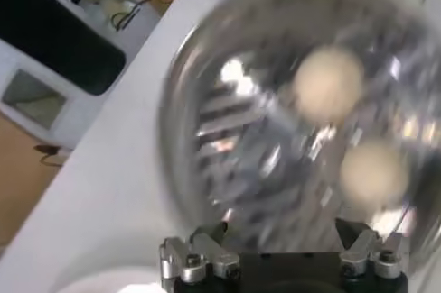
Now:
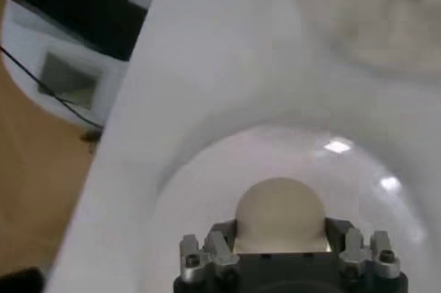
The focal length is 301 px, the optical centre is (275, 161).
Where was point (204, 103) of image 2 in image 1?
[102, 230]
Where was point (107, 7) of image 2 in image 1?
[83, 49]
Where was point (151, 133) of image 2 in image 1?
[52, 246]
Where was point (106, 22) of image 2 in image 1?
[79, 60]
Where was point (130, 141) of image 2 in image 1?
[33, 250]
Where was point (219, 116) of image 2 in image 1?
[111, 243]
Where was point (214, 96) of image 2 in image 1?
[112, 227]
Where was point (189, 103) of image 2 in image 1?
[90, 228]
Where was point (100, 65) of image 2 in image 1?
[67, 92]
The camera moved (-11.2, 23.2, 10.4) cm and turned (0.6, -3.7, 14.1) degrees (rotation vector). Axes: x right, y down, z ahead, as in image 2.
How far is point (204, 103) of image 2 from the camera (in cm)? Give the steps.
Same point in image 1: (102, 230)
Lens distortion: small
Without the rotation = (102, 230) rotated by (-0.6, 3.7, -14.1) degrees = (148, 268)
Shift in y = 268 - 103 = 165 px
Pixels from centre = 268 - 161 = 107 px
Depth = (focal length · move down - pixels from centre · move ahead) / shift = (301 · 23.2 - 107 · 10.4) / 165 = (6983.2 - 1112.8) / 165 = 5870.4 / 165 = 35.6 cm
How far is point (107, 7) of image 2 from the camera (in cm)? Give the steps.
Same point in image 1: (83, 49)
Lens distortion: small
Without the rotation = (83, 49) rotated by (-0.6, 3.7, -14.1) degrees = (90, 103)
Shift in y = 103 - 7 = 96 px
Pixels from centre = 103 - 161 = -58 px
Depth = (focal length · move down - pixels from centre · move ahead) / shift = (301 · 23.2 - (-58) · 10.4) / 96 = (6983.2 - (-603.2)) / 96 = 7586.4 / 96 = 79.0 cm
